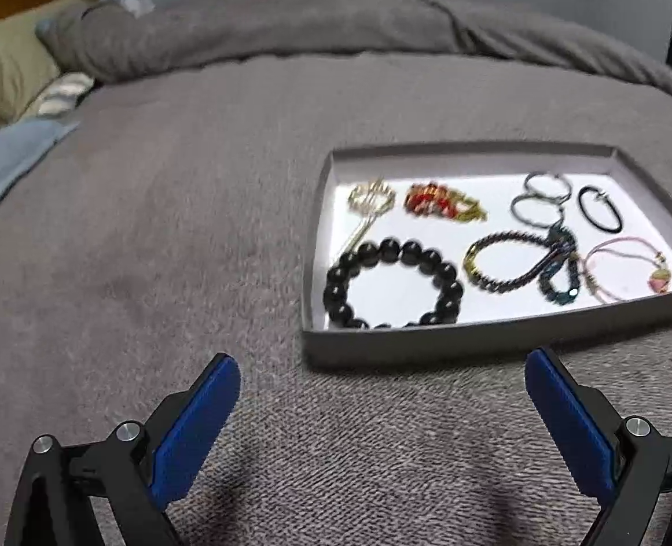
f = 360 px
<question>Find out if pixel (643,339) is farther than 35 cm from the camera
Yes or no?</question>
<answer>No.</answer>
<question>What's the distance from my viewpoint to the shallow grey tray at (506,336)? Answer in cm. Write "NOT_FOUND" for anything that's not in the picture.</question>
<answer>About 15.8 cm.</answer>
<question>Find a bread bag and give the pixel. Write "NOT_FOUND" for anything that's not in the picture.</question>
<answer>NOT_FOUND</answer>
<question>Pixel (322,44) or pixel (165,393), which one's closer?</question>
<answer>Pixel (165,393).</answer>
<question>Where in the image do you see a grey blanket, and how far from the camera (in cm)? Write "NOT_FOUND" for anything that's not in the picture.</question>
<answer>(153,232), 28.7 cm</answer>
